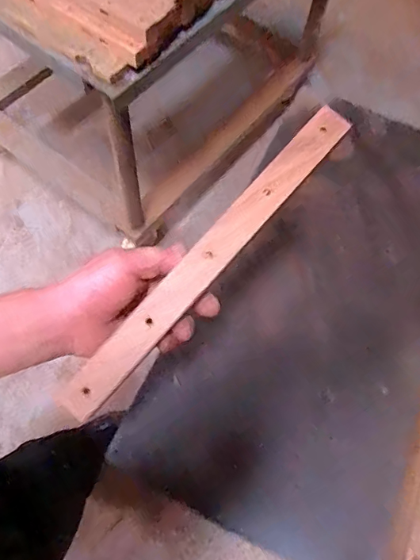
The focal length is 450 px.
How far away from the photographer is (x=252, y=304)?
0.572 metres

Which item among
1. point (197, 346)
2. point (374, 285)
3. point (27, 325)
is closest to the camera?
point (27, 325)

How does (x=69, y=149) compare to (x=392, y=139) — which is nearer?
(x=392, y=139)

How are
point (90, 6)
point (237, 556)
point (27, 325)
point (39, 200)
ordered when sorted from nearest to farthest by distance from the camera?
point (27, 325)
point (90, 6)
point (237, 556)
point (39, 200)

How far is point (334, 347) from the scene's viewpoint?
55.6 centimetres

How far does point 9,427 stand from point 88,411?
219mm

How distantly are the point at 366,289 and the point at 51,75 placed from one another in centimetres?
134.1

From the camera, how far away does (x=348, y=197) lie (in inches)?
25.09

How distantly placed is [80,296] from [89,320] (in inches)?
0.83

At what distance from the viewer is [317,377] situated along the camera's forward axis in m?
0.544

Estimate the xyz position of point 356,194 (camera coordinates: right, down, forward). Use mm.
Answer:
(210, -122, 639)

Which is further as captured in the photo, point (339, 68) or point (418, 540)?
point (339, 68)

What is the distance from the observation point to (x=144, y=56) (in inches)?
31.90

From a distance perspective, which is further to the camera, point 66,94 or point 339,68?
point 339,68

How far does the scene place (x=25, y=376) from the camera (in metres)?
1.280

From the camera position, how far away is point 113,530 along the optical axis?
1138 millimetres

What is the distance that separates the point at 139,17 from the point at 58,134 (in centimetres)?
102.0

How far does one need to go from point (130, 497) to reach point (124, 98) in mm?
976

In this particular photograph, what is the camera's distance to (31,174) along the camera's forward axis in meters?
1.453

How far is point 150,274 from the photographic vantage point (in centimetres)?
36.1

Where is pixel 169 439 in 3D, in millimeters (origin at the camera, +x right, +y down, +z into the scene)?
(-47, 184, 514)

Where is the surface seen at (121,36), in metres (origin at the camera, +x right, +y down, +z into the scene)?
(-0.158, -0.437, 0.798)

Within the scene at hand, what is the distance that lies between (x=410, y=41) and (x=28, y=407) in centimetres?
236.9
